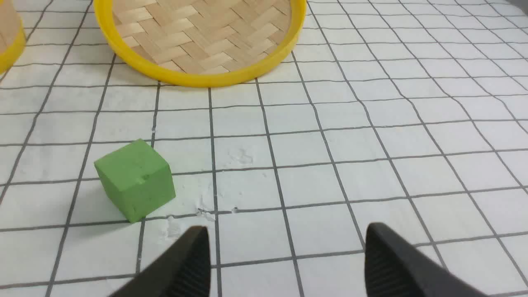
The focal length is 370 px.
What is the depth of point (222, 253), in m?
0.231
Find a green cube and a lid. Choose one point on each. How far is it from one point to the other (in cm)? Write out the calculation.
Green cube: pixel (135, 178), depth ≈ 22.6 cm
Lid: pixel (197, 36), depth ≈ 39.4 cm
Difference across the image ≈ 13.8 cm
Depth difference = 39.4 − 22.6 = 16.8 cm
Straight-line distance = √(difference across the image² + depth difference²) = √(13.8² + 16.8²) = 21.7 cm
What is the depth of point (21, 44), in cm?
38.3
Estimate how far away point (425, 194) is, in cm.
27.6
